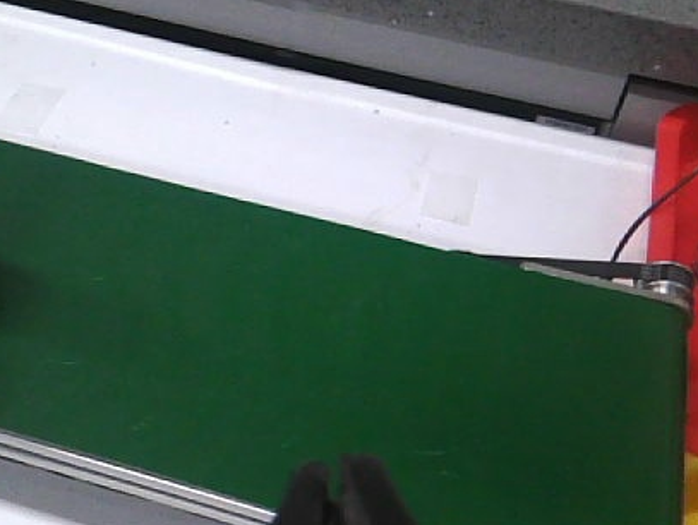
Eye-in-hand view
What is the direct line distance between the spot at pixel (146, 215) and the spot at pixel (422, 436)?
A) 395 millimetres
B) 258 millimetres
C) 168 millimetres
Answer: C
From this vantage point, how far off is the spot at pixel (247, 512)?
A) 462 millimetres
B) 312 millimetres
Answer: B
Along the viewing direction, how far away is the spot at pixel (422, 436)?
A) 907 millimetres
B) 333 millimetres
C) 550 millimetres
D) 202 millimetres
Answer: B
What's farther from the viewpoint: the spot at pixel (146, 215) or the spot at pixel (685, 16)?
A) the spot at pixel (685, 16)
B) the spot at pixel (146, 215)
Answer: A
What's the z-distance of the spot at pixel (546, 416) from the camera?
A) 607 millimetres
B) 108 millimetres
C) 192 millimetres
D) 342 millimetres
Answer: D
distance from camera to the spot at pixel (100, 146)?
A) 1046 millimetres
B) 533 millimetres
C) 272 millimetres
Answer: B
